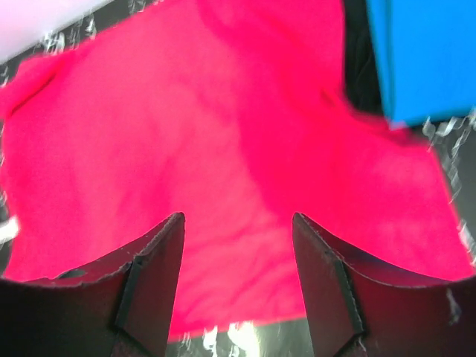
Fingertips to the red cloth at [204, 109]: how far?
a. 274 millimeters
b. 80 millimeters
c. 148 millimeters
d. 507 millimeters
a

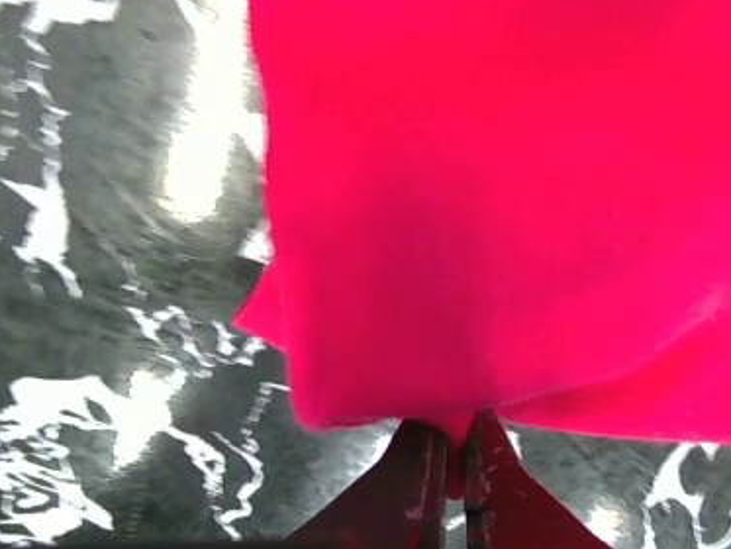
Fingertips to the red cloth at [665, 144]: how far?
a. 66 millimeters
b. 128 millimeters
a

